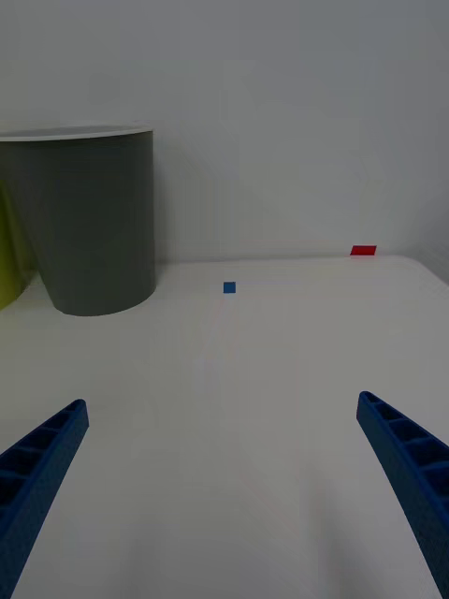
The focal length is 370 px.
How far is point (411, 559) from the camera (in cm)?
23.3
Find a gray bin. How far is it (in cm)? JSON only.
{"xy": [88, 225], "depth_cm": 43.8}
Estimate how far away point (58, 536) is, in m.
0.250
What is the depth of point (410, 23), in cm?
50.0
